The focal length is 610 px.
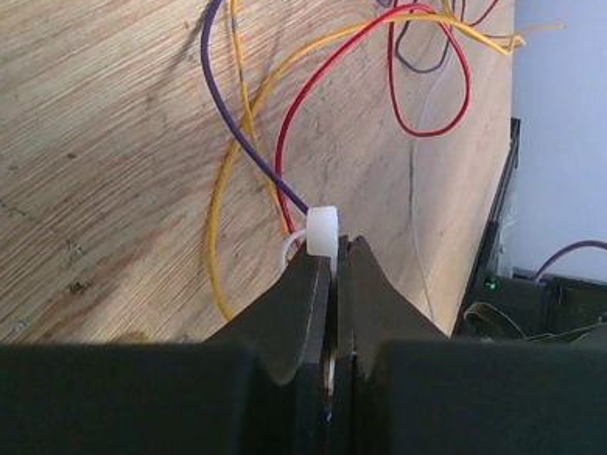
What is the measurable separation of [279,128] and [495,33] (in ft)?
1.46

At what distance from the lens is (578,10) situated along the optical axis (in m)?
0.70

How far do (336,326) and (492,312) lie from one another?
0.52 m

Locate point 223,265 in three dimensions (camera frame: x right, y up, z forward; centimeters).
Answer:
(-2.3, -1.1, 17.6)

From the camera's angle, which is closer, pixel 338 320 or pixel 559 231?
pixel 338 320

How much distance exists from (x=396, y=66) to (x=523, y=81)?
1.815 feet

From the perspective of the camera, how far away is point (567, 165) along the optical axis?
32.83 inches

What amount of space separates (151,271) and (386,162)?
18.1 cm

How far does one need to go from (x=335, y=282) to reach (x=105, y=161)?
55mm

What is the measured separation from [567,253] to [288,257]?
81.3 cm

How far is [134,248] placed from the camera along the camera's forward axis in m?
0.14

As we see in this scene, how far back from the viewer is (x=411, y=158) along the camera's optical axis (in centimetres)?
34.6

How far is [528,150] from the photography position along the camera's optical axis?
84.3cm

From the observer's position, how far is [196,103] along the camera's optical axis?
0.501ft

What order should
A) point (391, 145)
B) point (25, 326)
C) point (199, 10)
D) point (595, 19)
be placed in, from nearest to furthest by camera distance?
point (25, 326) < point (199, 10) < point (391, 145) < point (595, 19)

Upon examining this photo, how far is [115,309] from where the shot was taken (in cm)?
13.8

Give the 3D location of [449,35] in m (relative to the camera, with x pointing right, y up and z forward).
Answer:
(0.094, 0.125, 0.383)

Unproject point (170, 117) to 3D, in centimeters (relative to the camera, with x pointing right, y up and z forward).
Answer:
(-3.1, 2.6, 14.4)

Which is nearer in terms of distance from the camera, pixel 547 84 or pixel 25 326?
pixel 25 326

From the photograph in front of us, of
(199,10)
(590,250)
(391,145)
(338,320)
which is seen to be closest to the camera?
(338,320)

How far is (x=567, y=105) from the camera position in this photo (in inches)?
30.60

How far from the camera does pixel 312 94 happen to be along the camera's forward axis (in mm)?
213
